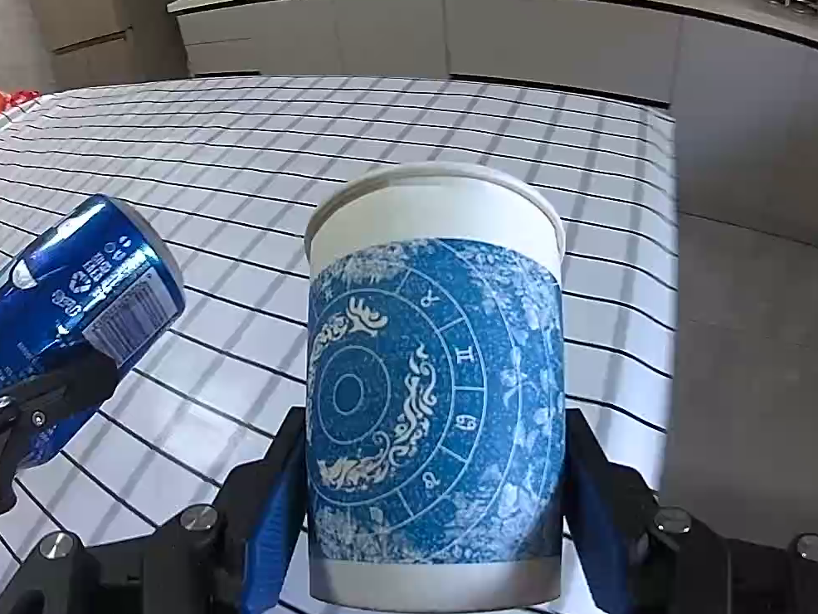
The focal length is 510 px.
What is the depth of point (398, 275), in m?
0.098
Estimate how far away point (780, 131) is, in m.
1.330
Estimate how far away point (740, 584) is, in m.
0.060
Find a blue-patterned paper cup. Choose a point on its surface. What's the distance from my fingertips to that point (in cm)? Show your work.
Where the fingertips would meet: at (437, 428), depth ≈ 12.9 cm
Blue-patterned paper cup: at (436, 380), depth ≈ 9.0 cm
Forward = object depth - fingertip depth = 9.0 - 12.9 = -3.9 cm
Right of the fingertips ≈ 0.0 cm
Down from the fingertips ≈ -2.0 cm
Total distance = √(forward² + right² + down²) = √((-3.9)² + 0.0² + (-2.0)²) = 4.4 cm
